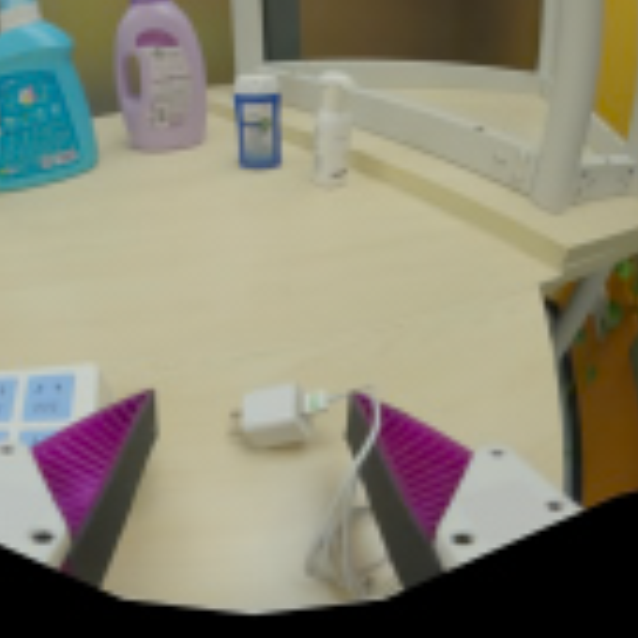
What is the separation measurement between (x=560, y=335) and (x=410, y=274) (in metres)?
0.50

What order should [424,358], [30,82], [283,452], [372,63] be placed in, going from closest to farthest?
[283,452]
[424,358]
[30,82]
[372,63]

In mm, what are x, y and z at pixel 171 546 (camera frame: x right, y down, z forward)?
(-72, 127, 186)

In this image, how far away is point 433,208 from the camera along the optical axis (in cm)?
43.0

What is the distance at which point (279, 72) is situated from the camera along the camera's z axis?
567 millimetres

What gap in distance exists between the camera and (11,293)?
0.30 metres

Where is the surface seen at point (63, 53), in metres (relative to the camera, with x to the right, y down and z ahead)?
(-0.305, -0.313, 0.347)

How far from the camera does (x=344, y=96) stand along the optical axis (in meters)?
0.38

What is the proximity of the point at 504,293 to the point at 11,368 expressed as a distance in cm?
41.0

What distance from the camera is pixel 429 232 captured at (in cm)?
39.9

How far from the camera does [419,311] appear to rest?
0.32m

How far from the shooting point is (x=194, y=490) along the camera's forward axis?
21.2 cm

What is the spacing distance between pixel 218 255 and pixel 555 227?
34.2 cm

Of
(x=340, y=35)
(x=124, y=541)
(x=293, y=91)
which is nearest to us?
(x=124, y=541)

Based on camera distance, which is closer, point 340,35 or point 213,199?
point 213,199

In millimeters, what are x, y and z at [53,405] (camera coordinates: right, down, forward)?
(-152, 59, 204)

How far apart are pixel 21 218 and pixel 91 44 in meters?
0.49

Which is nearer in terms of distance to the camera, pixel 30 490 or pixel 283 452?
pixel 30 490

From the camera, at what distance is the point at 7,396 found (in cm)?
20.0

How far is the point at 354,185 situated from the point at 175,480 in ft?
1.21

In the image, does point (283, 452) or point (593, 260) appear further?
point (593, 260)

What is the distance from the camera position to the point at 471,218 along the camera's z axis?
16.06 inches

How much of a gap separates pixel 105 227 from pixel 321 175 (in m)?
0.24
